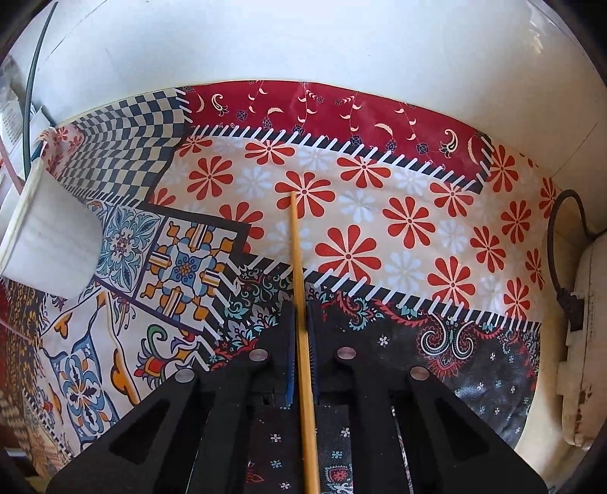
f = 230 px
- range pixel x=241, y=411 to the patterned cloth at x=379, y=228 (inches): 4.9
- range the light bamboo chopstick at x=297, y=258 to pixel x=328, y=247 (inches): 0.8
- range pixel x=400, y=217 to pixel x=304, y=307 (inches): 3.3
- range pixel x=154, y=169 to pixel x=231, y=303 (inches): 5.5
